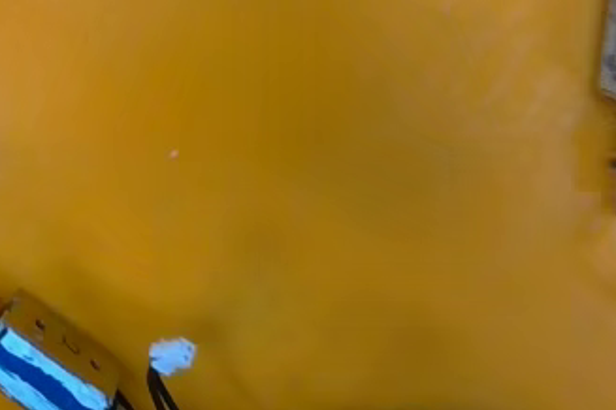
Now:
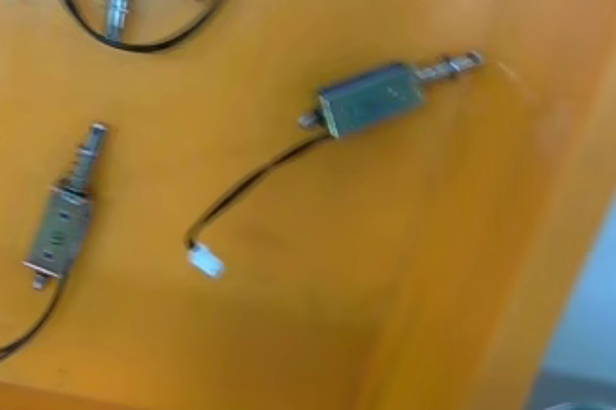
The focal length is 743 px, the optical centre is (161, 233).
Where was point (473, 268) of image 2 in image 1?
out of view
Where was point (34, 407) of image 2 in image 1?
out of view
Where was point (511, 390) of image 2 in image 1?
out of view
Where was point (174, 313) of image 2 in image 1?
out of view
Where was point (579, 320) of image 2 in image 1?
out of view
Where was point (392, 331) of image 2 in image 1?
out of view
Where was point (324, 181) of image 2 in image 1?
out of view
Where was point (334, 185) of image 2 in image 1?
out of view
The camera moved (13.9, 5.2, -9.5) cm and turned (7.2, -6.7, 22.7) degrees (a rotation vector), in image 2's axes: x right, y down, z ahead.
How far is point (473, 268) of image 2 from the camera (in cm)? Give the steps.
Same point in image 1: out of view, so can't triangulate
Depth ≈ 21.5 cm
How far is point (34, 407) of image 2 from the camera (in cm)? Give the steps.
Same point in image 1: out of view, so can't triangulate
Depth ≈ 27.5 cm
